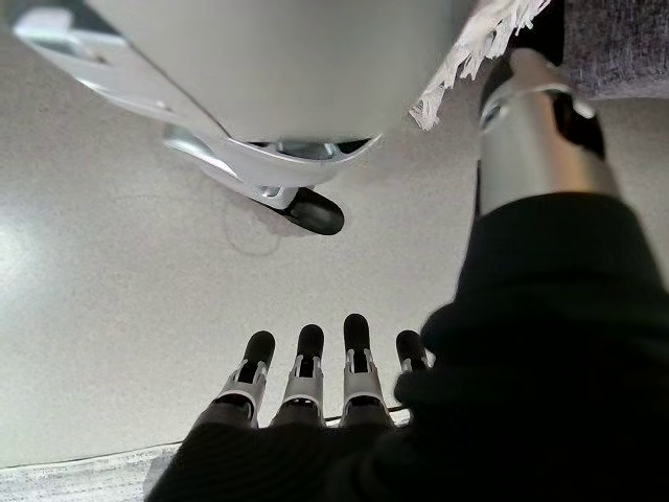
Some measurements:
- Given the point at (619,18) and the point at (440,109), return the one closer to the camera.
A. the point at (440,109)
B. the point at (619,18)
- B. the point at (619,18)
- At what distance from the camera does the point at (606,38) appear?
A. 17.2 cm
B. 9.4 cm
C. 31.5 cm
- C. 31.5 cm
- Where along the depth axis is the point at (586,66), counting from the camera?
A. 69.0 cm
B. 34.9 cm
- B. 34.9 cm
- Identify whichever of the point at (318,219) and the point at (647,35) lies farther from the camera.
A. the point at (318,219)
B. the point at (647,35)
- A. the point at (318,219)
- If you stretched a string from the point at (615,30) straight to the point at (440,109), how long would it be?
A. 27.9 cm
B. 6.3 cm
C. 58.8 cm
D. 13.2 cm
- A. 27.9 cm
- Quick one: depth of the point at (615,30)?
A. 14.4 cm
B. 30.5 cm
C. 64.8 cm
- B. 30.5 cm
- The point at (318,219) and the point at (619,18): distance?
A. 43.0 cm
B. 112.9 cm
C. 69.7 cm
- A. 43.0 cm
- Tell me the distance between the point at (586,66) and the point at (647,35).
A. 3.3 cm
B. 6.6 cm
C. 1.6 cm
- B. 6.6 cm
